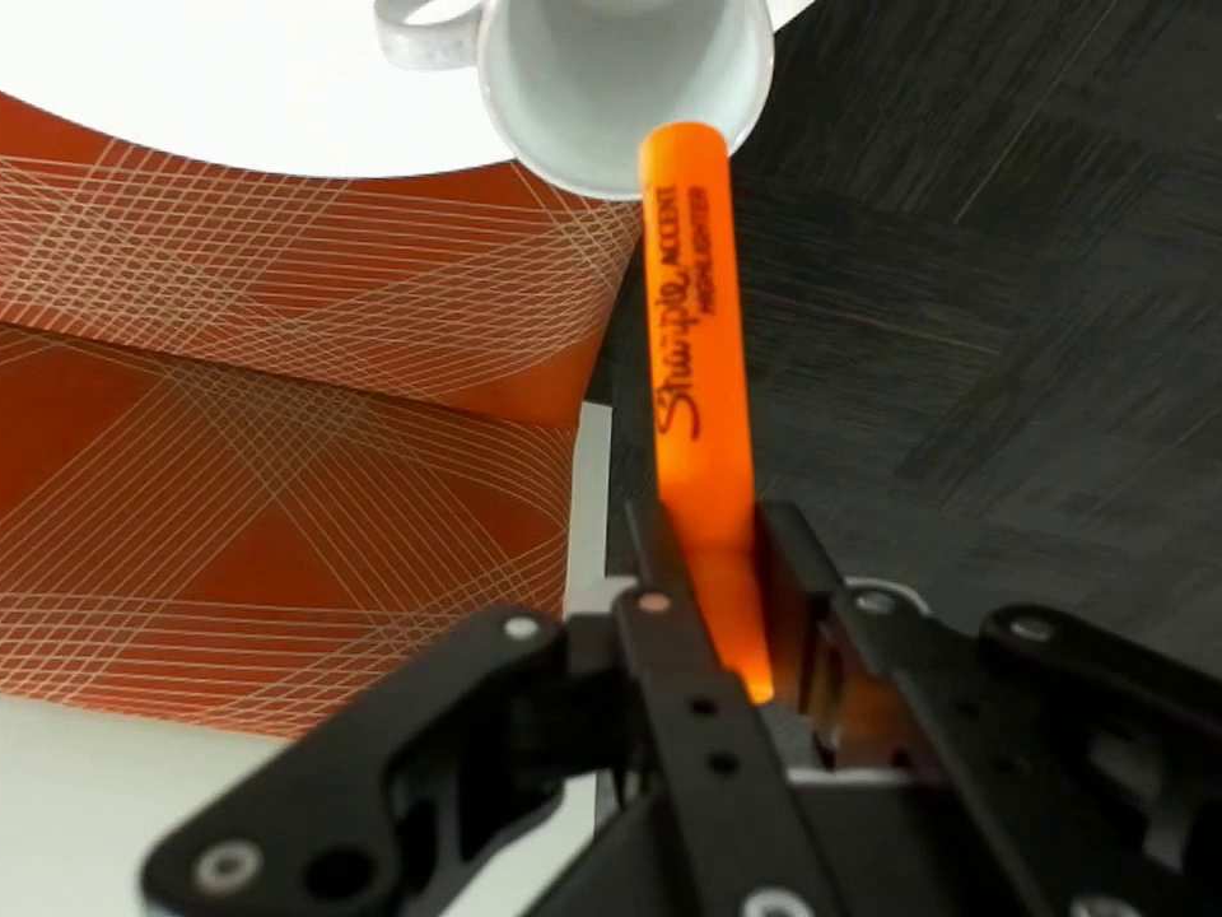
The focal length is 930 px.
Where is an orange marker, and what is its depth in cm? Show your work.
Location: (698, 354)
Opposite edges: (654, 417), (748, 409)
Span in pixels = sqrt((748 - 654)**2 + (417 - 409)**2) = 94 px
Actual span ~ 1.7 cm
Distance = focal length * actual span / span in pixels = 930 * 1.7 / 94 = 16.8 cm
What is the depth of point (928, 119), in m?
1.201
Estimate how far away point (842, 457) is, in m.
1.701
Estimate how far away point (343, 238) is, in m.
0.820
